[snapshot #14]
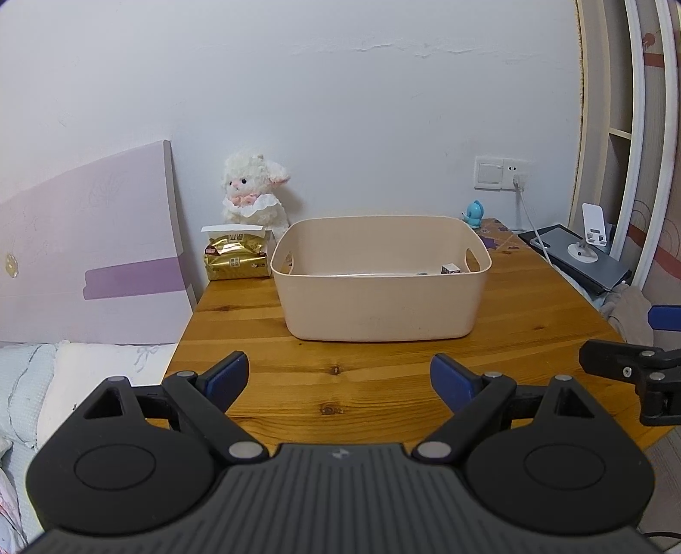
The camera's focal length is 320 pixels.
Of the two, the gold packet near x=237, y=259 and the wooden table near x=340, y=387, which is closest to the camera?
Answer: the wooden table
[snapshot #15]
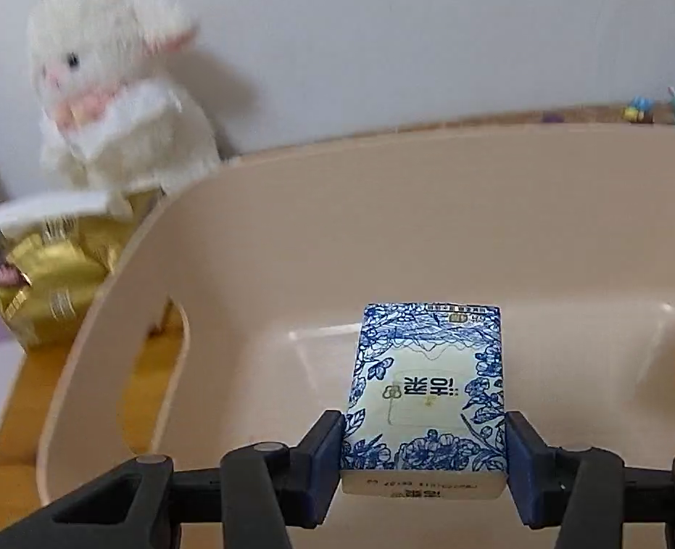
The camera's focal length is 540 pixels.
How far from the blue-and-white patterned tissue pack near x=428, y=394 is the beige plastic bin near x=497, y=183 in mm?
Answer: 143 millimetres
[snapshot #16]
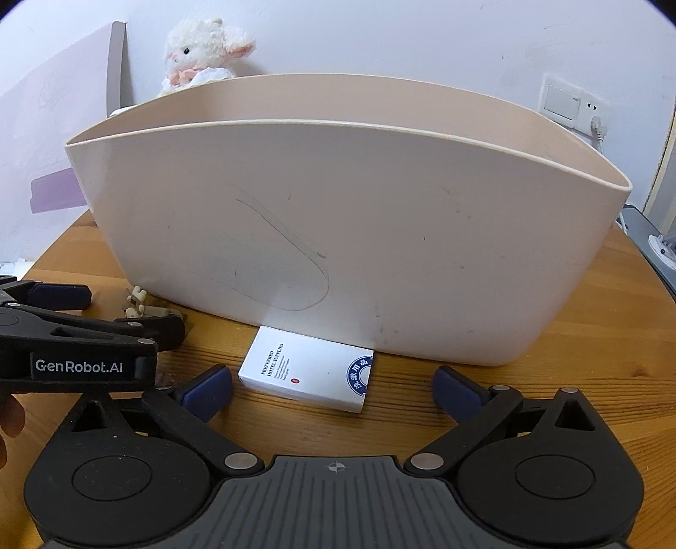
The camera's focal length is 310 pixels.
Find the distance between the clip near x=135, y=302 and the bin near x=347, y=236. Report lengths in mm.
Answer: 148 millimetres
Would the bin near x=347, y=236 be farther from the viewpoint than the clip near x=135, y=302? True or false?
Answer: false
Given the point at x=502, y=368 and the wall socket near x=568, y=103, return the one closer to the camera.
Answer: the point at x=502, y=368
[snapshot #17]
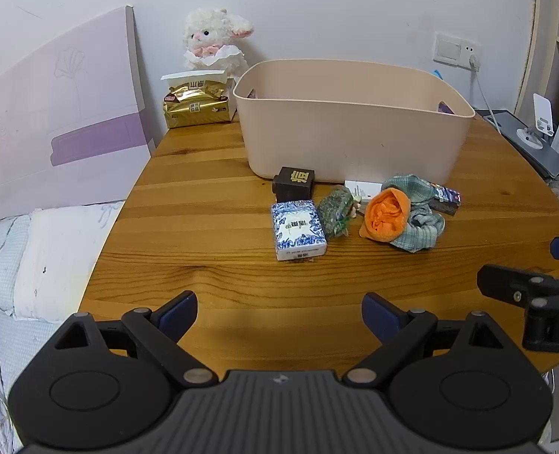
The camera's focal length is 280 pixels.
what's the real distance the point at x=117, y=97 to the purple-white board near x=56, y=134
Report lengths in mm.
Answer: 254 millimetres
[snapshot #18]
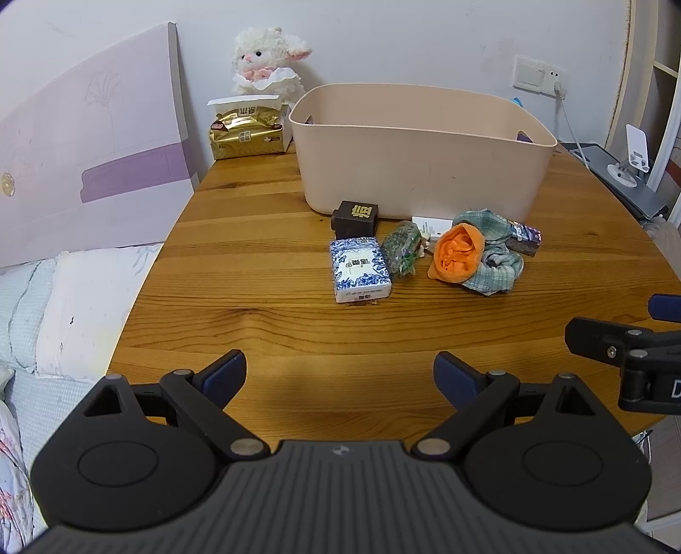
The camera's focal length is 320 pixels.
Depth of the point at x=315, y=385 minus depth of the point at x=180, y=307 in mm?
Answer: -57 millimetres
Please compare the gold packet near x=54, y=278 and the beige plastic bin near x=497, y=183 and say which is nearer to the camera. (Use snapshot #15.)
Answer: the beige plastic bin
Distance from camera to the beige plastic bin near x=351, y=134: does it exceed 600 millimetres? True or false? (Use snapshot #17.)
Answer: false
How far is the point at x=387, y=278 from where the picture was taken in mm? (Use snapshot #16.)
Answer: 114 millimetres
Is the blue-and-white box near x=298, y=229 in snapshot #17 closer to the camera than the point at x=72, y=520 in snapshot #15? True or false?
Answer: false
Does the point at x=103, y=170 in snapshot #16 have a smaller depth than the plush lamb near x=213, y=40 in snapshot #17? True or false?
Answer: true
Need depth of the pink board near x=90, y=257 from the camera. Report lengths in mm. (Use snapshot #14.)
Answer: 696 millimetres
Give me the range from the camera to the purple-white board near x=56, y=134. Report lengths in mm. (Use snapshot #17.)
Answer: 586 millimetres
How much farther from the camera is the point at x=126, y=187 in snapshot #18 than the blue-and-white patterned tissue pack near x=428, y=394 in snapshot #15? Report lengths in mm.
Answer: 489 millimetres
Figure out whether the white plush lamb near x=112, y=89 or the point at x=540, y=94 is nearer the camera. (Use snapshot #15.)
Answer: the white plush lamb near x=112, y=89
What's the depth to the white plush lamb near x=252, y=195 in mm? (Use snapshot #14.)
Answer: 657 millimetres
